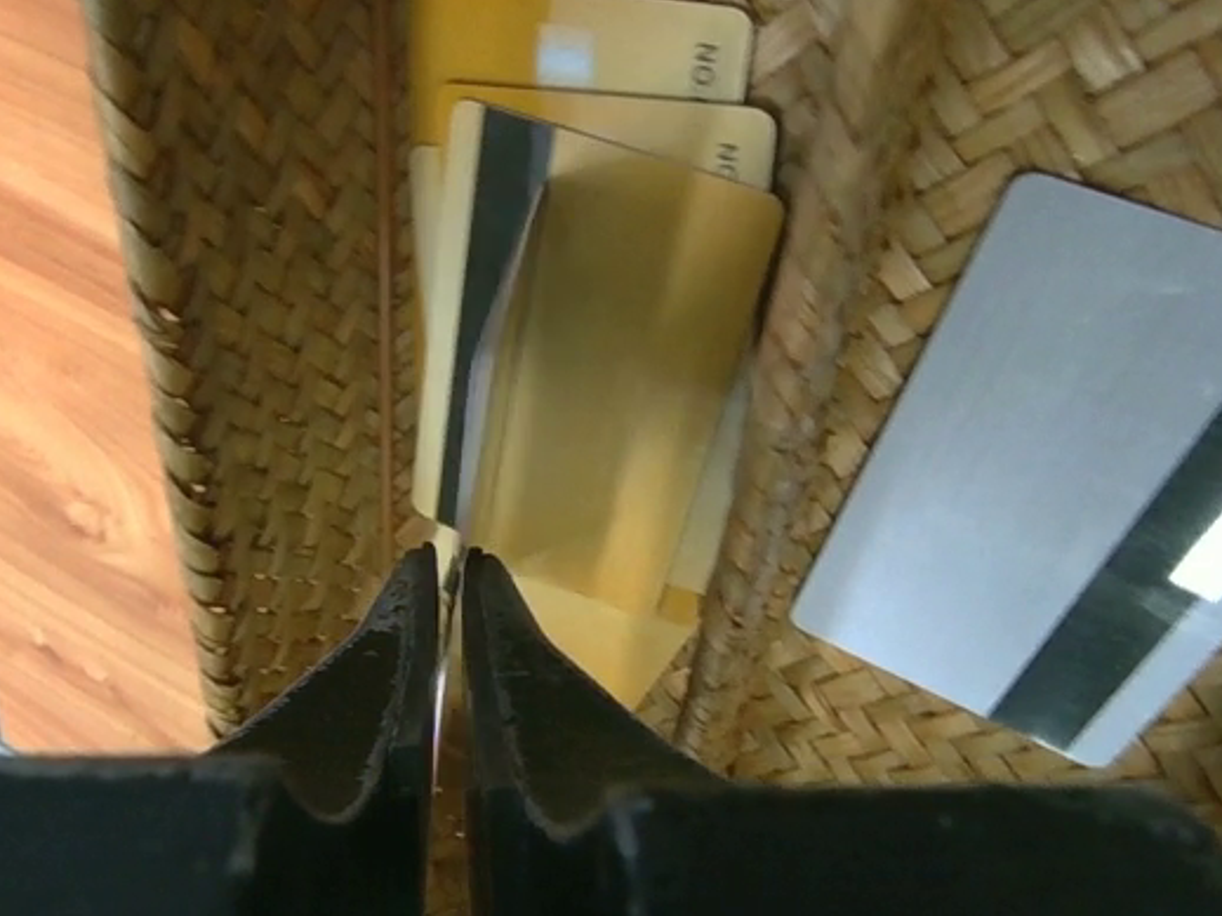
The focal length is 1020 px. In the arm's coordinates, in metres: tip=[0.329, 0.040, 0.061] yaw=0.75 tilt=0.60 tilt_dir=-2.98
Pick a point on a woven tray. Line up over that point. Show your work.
Woven tray: at (1159, 38)
Going straight down, the gripper lands at: (578, 436)
Error right in the image: about 0.067 m
Error up in the image: about 0.075 m
Image right, in the arm's axes = (cos(yaw), sin(yaw)) = (cos(0.75), sin(0.75)) = (0.732, 0.682)
Image up, in the arm's axes = (-sin(yaw), cos(yaw)) = (-0.682, 0.732)
Move = error right * image right + error up * image up = 0.067 * (0.732, 0.682) + 0.075 * (-0.682, 0.732) = (-0.002, 0.101) m
Target = tip + move = (0.329, 0.040) + (-0.002, 0.101) = (0.327, 0.141) m
Length of the move = sqrt((-0.002)^2 + 0.101^2) = 0.101 m
Lined up already (within 0.02 m)? 0.101 >= 0.02, so no
